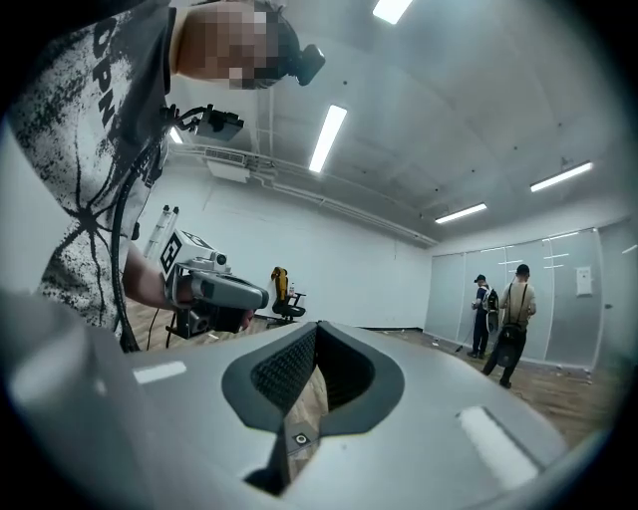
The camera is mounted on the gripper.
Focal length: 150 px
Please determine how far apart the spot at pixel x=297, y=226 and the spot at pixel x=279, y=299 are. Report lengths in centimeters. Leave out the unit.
177
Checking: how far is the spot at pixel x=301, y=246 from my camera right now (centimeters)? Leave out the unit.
360
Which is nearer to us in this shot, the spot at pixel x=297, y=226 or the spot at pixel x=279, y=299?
spot at pixel x=279, y=299
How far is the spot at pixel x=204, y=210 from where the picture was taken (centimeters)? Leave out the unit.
317
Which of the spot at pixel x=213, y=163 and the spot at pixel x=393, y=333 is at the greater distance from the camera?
spot at pixel x=393, y=333
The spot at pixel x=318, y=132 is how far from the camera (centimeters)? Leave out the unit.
244
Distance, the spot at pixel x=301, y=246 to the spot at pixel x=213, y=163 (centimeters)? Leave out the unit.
289
